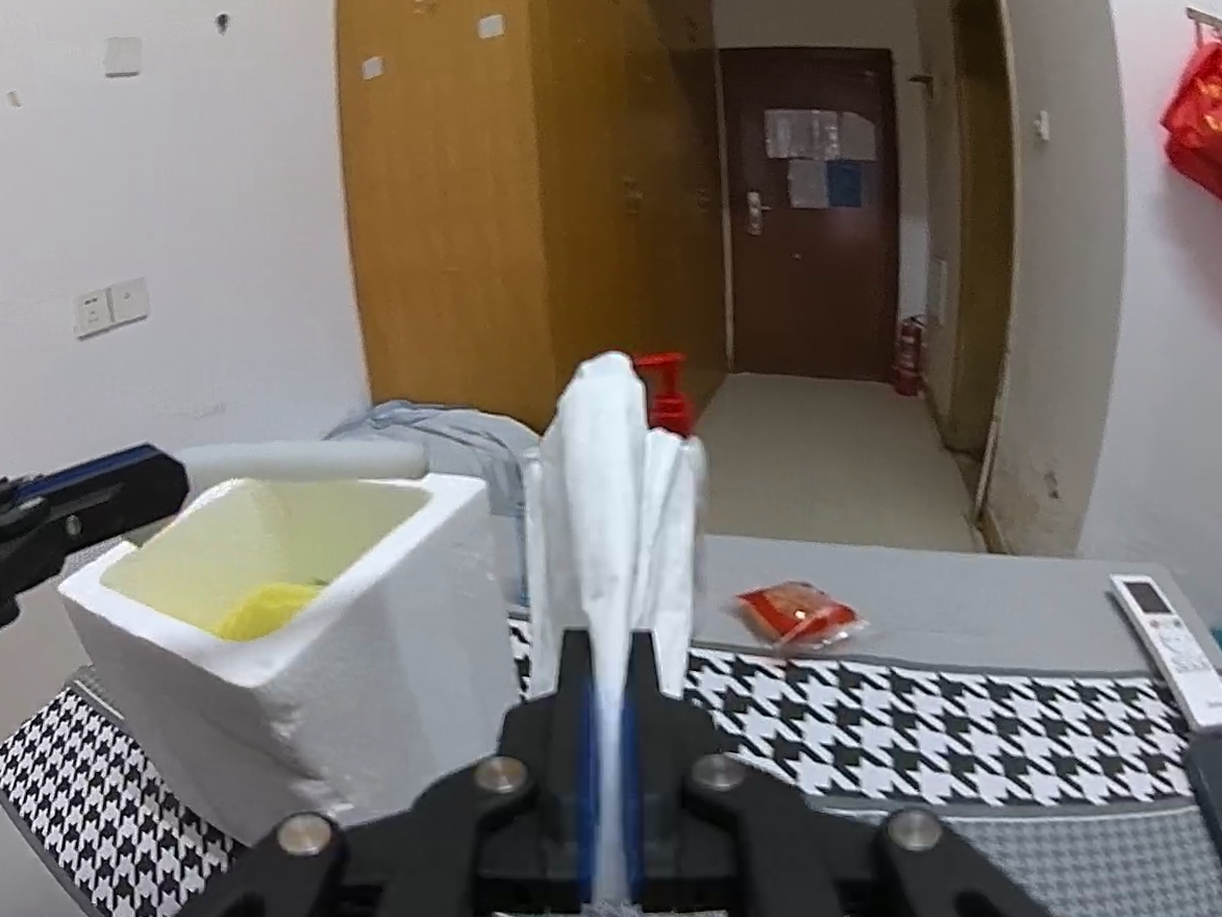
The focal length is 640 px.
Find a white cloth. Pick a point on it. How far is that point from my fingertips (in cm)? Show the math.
Where the fingertips would meet: pixel (611, 660), depth ≈ 12.9 cm
White cloth: pixel (613, 487), depth ≈ 13.1 cm
Forward = object depth − fingertip depth = 13.1 − 12.9 = 0.2 cm
Right of the fingertips ≈ 0.0 cm
Down from the fingertips ≈ -3.6 cm
Distance = √(forward² + right² + down²) = √(0.2² + 0.0² + (-3.6)²) = 3.6 cm
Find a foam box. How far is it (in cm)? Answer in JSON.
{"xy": [387, 685], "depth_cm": 24.9}
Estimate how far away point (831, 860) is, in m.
0.066
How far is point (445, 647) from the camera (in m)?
0.293
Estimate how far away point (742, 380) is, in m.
3.770
